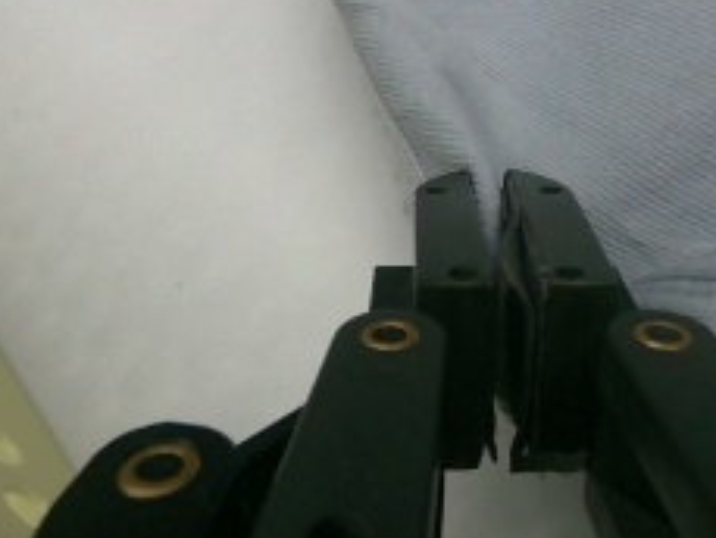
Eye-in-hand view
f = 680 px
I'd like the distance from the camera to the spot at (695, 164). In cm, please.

10.6

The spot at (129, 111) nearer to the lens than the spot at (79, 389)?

no

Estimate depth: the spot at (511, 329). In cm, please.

9.4

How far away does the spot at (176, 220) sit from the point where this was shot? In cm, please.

16.7

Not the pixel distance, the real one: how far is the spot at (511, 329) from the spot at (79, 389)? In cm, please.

10.2

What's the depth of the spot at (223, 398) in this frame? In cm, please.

14.0

